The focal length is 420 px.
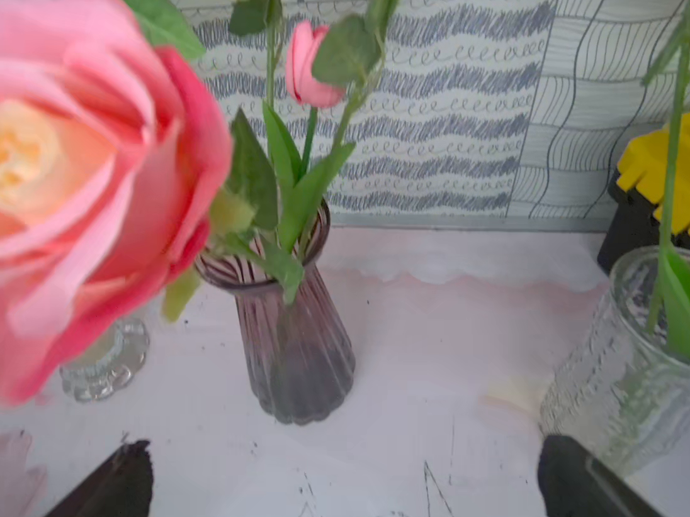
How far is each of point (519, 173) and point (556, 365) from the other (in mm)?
216

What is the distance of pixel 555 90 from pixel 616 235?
15.6 cm

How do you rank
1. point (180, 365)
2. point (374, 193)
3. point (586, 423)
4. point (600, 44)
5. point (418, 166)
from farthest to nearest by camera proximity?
point (374, 193) → point (418, 166) → point (180, 365) → point (600, 44) → point (586, 423)

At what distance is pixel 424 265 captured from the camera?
52.2 cm

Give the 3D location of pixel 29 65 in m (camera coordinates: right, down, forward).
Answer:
(-0.066, -0.038, 0.086)

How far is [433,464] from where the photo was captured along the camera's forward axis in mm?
390

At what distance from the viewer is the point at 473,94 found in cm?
45.0

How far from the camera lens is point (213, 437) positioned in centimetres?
42.2

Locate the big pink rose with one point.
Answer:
(38, 178)

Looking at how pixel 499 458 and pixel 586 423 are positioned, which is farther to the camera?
pixel 499 458

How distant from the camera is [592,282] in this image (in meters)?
0.49

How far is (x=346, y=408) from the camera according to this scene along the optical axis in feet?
1.40

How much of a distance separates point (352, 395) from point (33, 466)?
31.3cm

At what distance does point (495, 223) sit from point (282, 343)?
0.36 m

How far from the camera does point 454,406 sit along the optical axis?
41.8 centimetres

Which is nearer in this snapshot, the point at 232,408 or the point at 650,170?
the point at 650,170

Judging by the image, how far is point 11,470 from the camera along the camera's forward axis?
421 mm

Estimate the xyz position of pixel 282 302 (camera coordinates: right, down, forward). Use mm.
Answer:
(-43, 27, 296)
